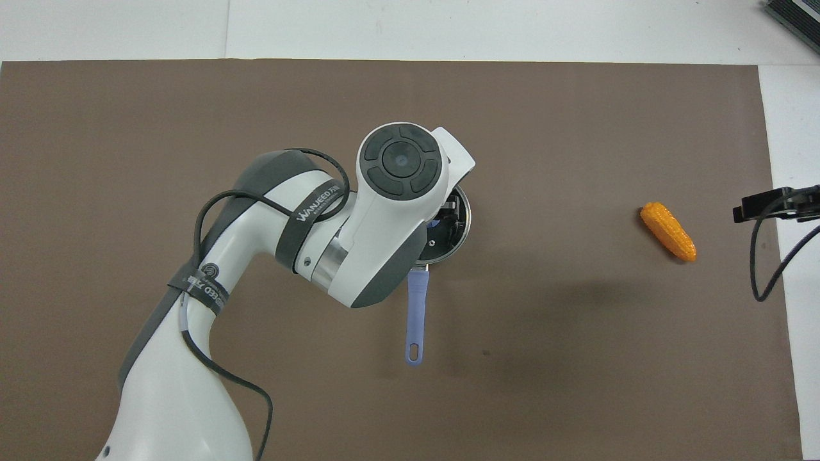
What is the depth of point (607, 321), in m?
0.858
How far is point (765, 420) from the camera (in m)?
0.839
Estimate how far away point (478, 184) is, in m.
0.893
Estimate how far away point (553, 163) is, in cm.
90.1
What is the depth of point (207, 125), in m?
0.901
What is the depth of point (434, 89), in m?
0.924
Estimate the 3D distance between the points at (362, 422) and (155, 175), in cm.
64.0
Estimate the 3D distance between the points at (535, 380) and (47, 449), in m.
0.923
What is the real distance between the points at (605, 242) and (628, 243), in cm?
4.6
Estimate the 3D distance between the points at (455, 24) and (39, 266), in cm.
97.5
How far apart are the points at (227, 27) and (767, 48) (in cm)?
116.3
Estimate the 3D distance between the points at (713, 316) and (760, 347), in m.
0.106
